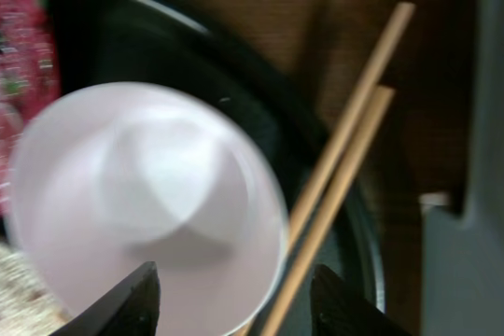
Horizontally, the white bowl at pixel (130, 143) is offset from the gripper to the left.
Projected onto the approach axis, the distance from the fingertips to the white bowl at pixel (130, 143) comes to 2.8 in.
